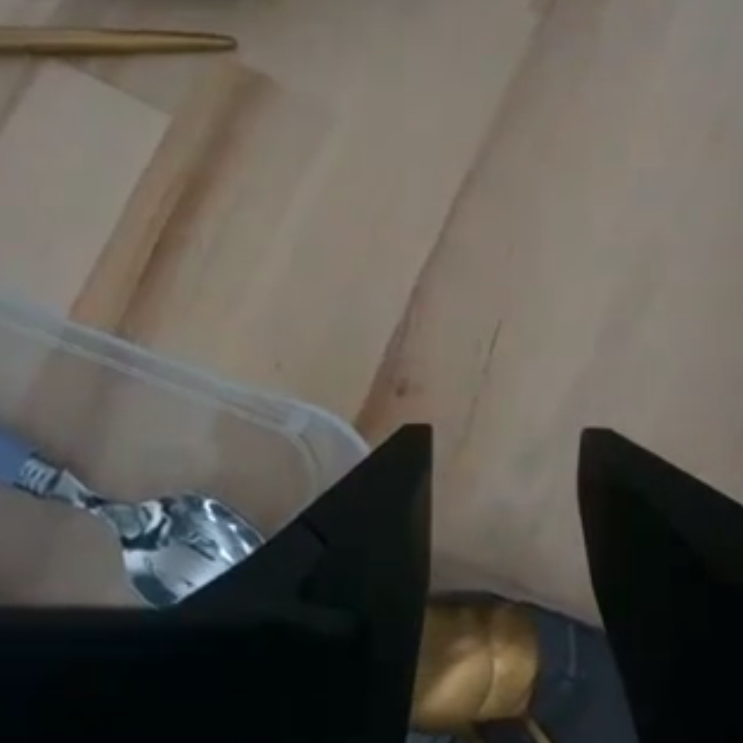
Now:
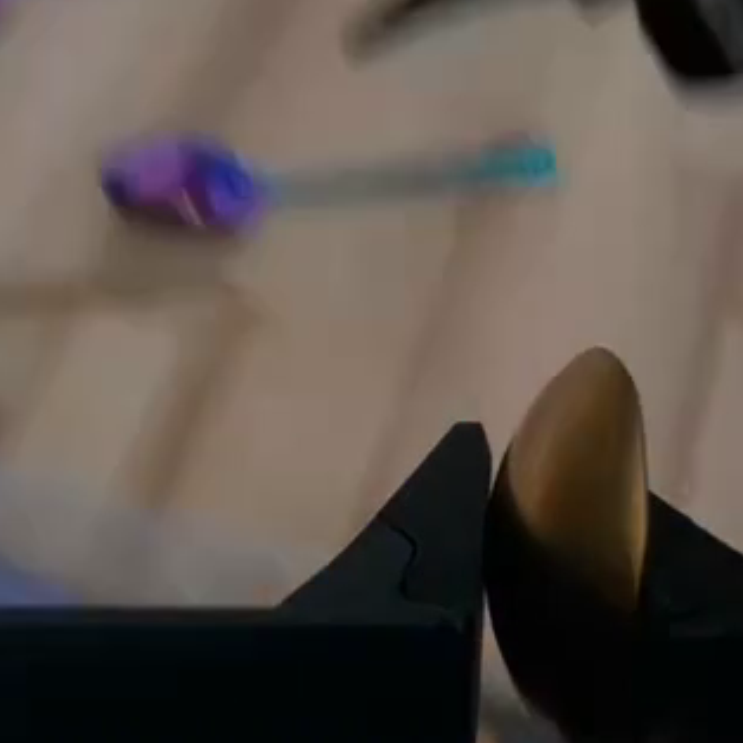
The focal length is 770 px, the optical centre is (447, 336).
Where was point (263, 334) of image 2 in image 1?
[279, 122]
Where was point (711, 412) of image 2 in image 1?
out of view
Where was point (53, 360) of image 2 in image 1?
[1, 131]
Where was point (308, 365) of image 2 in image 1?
[336, 168]
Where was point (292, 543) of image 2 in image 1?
[302, 391]
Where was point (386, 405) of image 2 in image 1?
[433, 229]
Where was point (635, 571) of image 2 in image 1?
on the gripper
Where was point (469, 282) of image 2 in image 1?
[551, 80]
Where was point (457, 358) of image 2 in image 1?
[528, 177]
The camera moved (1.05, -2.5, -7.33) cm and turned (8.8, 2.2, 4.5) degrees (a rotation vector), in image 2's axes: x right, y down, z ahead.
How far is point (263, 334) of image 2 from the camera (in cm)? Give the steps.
Same point in image 1: (279, 122)
Lens distortion: small
Corrected for the turn = (279, 122) rotated by (-8.8, -2.2, -4.5) degrees = (242, 258)
Shift in y = 258 - 334 = -76 px
Pixels from centre = 258 - 336 = -78 px
Depth = (focal length × move down - pixels from centre × move ahead) / shift = (770 × (-2.5) - (-78) × (-7.33)) / (-76) = (-1925 - 571.74) / (-76) = -2496.74 / (-76) = 32.9 cm
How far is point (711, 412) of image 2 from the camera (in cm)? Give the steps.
Same point in image 1: out of view, so can't triangulate
Depth by eye ≈ 36.5 cm
